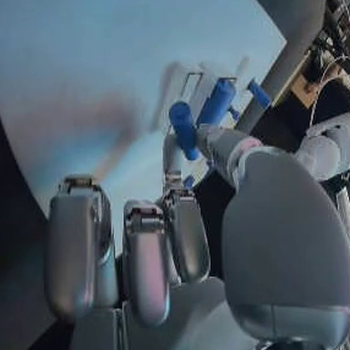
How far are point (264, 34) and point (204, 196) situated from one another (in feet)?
1.69

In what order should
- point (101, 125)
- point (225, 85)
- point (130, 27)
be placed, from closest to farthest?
point (130, 27)
point (101, 125)
point (225, 85)

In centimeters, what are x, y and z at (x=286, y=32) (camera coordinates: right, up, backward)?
(18.2, 20.7, -20.5)

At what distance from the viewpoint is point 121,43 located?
78 mm

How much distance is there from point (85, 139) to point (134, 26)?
0.06 meters

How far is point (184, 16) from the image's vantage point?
3.53 inches

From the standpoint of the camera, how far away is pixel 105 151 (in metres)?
0.12

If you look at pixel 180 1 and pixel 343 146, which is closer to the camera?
pixel 180 1

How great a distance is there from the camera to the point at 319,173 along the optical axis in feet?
0.86

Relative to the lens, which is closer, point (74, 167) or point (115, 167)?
point (74, 167)

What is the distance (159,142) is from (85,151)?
0.08m

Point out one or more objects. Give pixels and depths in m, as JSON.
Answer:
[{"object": "block", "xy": [216, 103], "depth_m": 0.148}]

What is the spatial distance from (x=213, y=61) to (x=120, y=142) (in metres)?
0.10

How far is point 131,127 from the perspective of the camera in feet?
0.42

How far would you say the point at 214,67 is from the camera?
0.15 metres

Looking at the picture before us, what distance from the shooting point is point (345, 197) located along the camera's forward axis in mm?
1787

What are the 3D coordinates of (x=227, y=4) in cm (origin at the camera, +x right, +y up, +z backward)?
(3.5, 10.9, -10.0)

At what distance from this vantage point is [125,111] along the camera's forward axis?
0.373 ft
